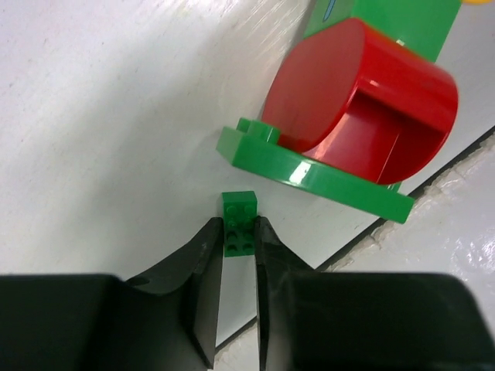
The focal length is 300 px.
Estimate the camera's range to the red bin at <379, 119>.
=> 0.087 meters
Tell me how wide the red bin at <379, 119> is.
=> 0.036 meters
